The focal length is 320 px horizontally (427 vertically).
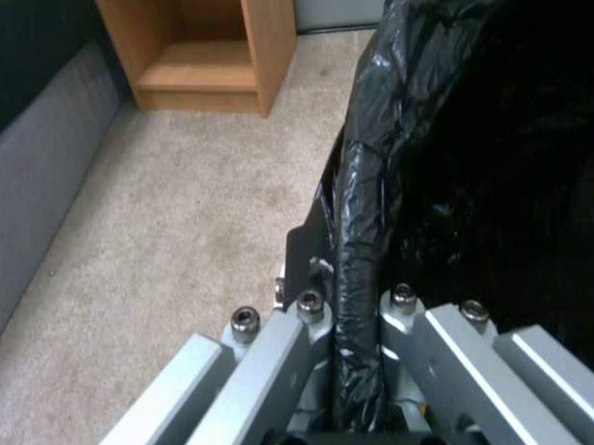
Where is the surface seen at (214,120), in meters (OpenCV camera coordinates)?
(-0.219, -0.203, 0.839)

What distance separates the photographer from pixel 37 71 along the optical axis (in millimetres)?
623

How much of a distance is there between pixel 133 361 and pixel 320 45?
0.837 m

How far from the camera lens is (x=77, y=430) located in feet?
1.472

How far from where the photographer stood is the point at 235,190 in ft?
2.242

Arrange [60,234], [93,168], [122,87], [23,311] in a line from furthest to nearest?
1. [122,87]
2. [93,168]
3. [60,234]
4. [23,311]

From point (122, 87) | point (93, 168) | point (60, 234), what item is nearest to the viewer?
point (60, 234)

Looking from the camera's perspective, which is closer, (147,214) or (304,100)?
(147,214)

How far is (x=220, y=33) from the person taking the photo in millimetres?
968

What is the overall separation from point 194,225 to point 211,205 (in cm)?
5.0

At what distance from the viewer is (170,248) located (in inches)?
24.32

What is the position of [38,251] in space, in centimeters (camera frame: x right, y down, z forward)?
(-52.5, 4.4, 62.8)

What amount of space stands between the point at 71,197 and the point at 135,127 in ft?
0.740

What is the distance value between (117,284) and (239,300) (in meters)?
0.247

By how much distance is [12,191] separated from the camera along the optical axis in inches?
22.32

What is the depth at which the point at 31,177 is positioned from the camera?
606 mm

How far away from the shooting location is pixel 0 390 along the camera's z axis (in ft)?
1.629

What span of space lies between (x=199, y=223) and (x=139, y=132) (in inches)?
14.30

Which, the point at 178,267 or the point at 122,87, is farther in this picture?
the point at 122,87

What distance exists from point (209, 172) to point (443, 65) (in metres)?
0.668

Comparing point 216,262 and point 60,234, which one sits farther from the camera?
point 60,234

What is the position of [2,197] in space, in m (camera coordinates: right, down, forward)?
(-0.522, -0.033, 0.548)

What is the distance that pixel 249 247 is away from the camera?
59.5cm
